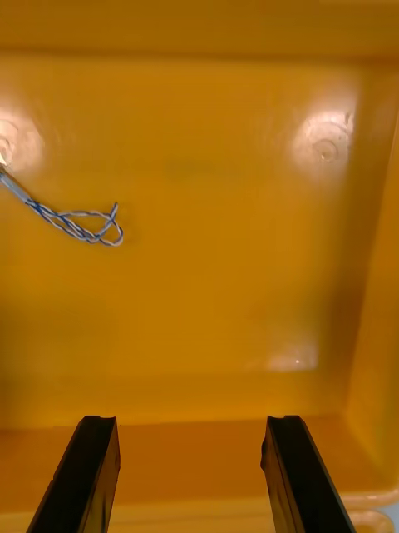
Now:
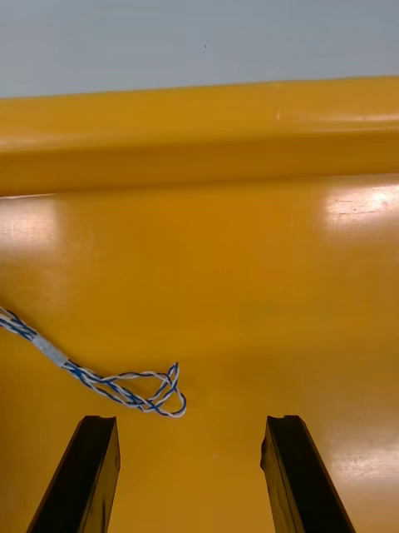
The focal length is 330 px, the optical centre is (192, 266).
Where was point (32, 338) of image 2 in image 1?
[0, 177]
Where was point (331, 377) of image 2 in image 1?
[238, 225]
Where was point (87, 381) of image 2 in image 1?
[46, 215]
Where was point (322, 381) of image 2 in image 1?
[230, 227]
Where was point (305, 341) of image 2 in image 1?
[219, 194]
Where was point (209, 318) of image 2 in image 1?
[144, 170]
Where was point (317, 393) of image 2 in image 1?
[227, 237]
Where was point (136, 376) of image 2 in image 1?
[86, 214]
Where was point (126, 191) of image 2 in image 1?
[77, 54]
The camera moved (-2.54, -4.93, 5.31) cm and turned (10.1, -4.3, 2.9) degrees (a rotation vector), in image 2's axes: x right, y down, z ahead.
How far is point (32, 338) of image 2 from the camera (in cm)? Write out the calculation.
Same point in image 1: (0, 177)
Lens distortion: small
Corrected for the turn = (0, 177) rotated by (-10.1, 4.3, -2.9) degrees = (34, 248)
Disparity in y = 248 - 338 = -90 px
Pixels from centre = 248 - 266 = -18 px
Depth = (focal length · move down - pixels from centre · move ahead) / disparity = (330 · (-4.93) - (-18) · 5.31) / (-90) = (-1626.9 - (-95.58)) / (-90) = -1531.32 / (-90) = 17.0 cm
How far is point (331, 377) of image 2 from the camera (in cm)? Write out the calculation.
Same point in image 1: (238, 225)
Lens distortion: small
Corrected for the turn = (238, 225) rotated by (-10.1, 4.3, -2.9) degrees = (263, 280)
Disparity in y = 280 - 377 = -97 px
Pixels from centre = 280 - 266 = 14 px
Depth = (focal length · move down - pixels from centre · move ahead) / disparity = (330 · (-4.93) - 14 · 5.31) / (-97) = (-1626.9 - 74.34) / (-97) = -1701.24 / (-97) = 17.5 cm
